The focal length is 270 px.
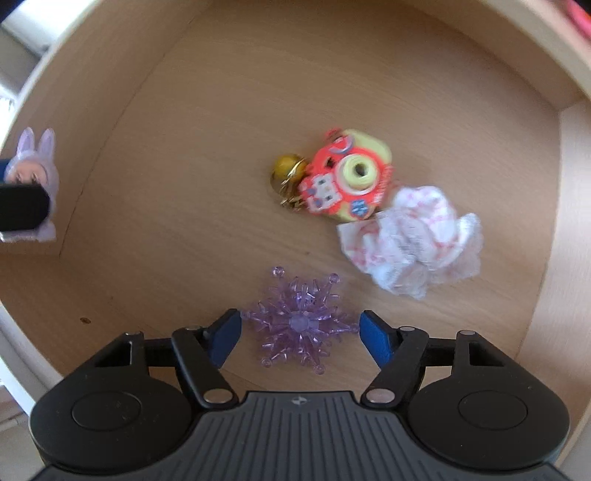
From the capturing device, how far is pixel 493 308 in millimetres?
171

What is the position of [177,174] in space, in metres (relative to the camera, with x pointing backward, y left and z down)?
(-0.170, 0.084, -0.049)

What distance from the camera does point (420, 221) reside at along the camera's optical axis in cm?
14.5

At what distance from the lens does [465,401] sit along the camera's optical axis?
0.049 m

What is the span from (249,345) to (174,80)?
20.5cm

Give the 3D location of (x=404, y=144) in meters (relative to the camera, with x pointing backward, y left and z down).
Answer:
(-0.172, -0.072, -0.070)

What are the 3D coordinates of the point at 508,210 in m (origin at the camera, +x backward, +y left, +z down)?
(-0.174, -0.167, -0.028)

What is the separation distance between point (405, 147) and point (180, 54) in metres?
0.194

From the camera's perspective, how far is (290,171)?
0.503 ft

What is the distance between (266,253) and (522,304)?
0.212m

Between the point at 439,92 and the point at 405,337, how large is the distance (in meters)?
0.187

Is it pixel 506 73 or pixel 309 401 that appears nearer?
pixel 309 401

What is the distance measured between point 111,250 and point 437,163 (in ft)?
0.805

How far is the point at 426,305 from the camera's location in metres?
0.171

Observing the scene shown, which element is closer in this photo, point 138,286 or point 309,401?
point 309,401

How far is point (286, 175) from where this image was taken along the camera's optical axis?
0.507 ft

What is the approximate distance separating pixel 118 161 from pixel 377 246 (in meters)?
0.195

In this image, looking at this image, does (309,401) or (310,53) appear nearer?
(309,401)

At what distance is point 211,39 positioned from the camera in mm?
171

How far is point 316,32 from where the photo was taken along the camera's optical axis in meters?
0.174

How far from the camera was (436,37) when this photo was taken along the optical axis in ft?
0.577
